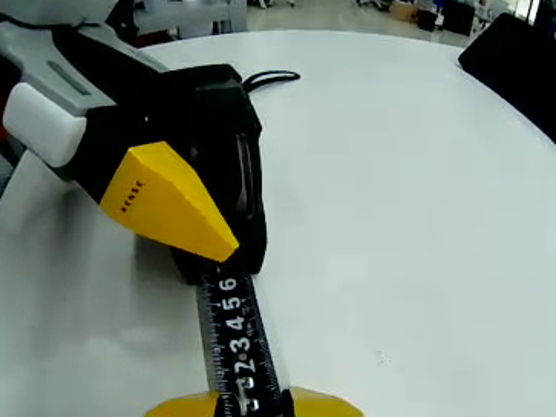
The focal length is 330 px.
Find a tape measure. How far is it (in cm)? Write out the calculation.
Position in the image: (236, 344)
Edges: (206, 352), (265, 337)
Size in the image = sqrt((265 - 206)**2 + (352 - 337)**2) = 61 px
Physical size ~ 2.4 cm
Distance from the camera = focal length * physical size / size in the image = 330 * 2.4 / 61 = 13.0 cm
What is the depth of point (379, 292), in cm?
15.2
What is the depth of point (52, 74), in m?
0.095
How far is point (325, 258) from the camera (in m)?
0.166
